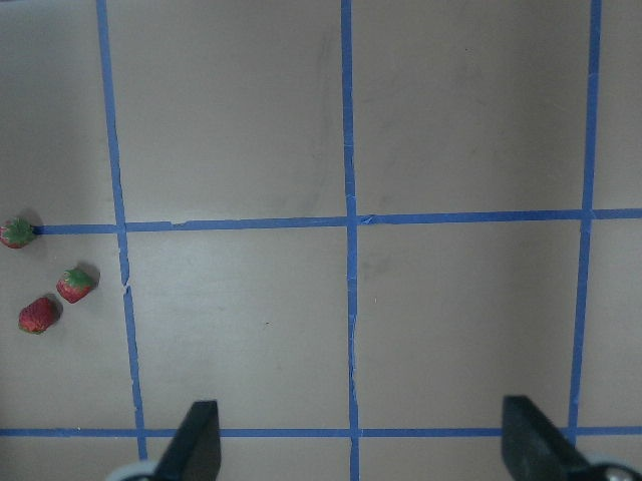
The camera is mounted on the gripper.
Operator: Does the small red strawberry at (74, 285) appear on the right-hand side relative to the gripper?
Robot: No.
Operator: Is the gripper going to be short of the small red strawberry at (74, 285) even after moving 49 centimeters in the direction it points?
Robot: No.
